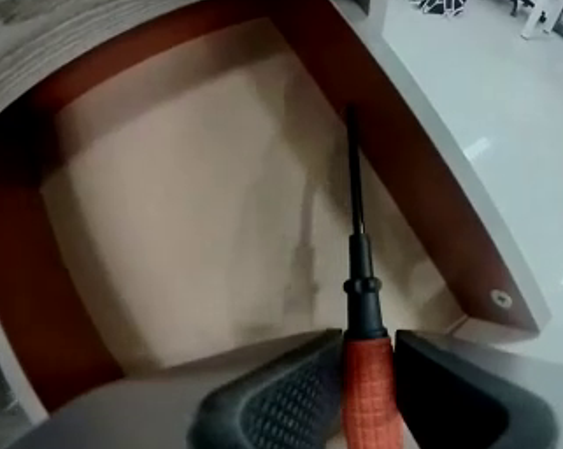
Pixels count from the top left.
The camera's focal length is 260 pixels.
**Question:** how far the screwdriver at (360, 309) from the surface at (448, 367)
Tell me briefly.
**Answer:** ~0.050 metres

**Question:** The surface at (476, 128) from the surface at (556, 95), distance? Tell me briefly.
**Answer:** 0.731 metres or so.

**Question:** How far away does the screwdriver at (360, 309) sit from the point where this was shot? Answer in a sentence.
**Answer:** The camera is 0.113 metres from the screwdriver at (360, 309).

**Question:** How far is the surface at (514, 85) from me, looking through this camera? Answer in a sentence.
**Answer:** I'd estimate 0.871 metres.

